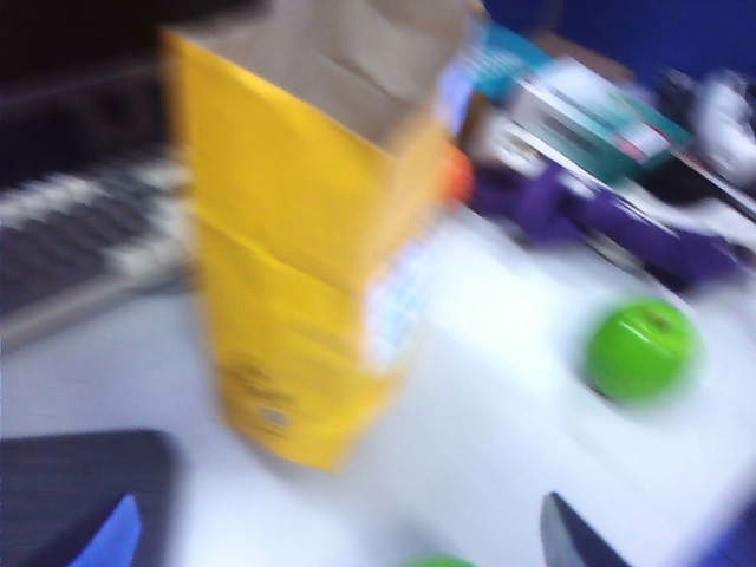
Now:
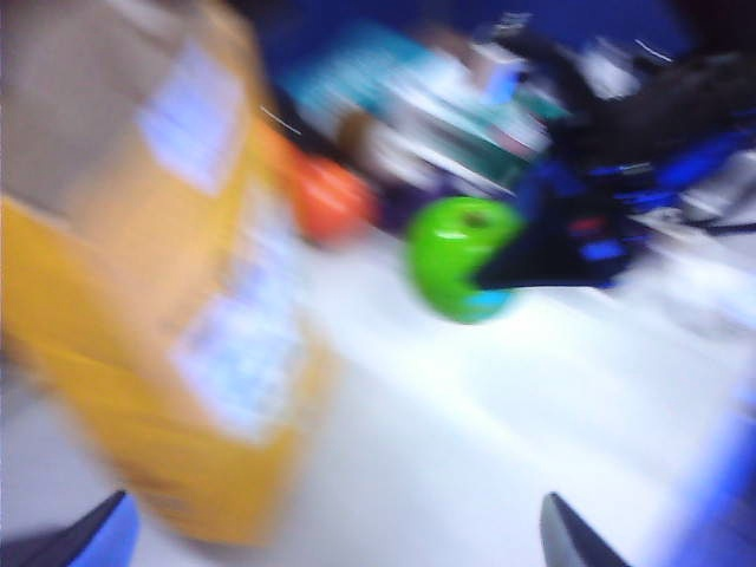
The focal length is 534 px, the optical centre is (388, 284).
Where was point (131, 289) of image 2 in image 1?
[374, 208]
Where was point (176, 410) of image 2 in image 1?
[345, 328]
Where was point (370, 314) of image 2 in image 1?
[452, 284]
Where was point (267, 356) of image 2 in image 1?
[414, 298]
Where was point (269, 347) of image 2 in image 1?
[417, 291]
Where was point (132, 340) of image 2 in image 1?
[350, 254]
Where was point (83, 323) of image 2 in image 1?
[309, 228]
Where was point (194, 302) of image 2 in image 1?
[400, 233]
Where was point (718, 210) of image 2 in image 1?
out of view
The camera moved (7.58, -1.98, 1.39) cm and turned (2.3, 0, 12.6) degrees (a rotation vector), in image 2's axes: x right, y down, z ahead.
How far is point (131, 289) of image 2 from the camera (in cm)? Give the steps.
Match in image 1: (374, 208)
Lens distortion: small
With the camera's turn undone = (374, 208) rotated by (-2.3, 0, -12.6) degrees = (360, 234)
Parallax in x = 360 − 131 = 229 px
Pixels from centre = 360 − 388 = -28 px
Depth = (focal length × move right − pixels from centre × move ahead) / parallax = (534 × 7.58 − (-28) × 1.39) / 229 = (4047.72 − (-38.92)) / 229 = 4086.64 / 229 = 17.8 cm
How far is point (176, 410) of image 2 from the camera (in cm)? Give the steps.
Match in image 1: (345, 328)
Lens distortion: small
With the camera's turn undone = (345, 328) rotated by (-2.3, 0, -12.6) degrees = (358, 358)
Parallax in x = 358 − 176 = 182 px
Pixels from centre = 358 − 388 = -30 px
Depth = (focal length × move right − pixels from centre × move ahead) / parallax = (534 × 7.58 − (-30) × 1.39) / 182 = (4047.72 − (-41.7)) / 182 = 4089.42 / 182 = 22.5 cm
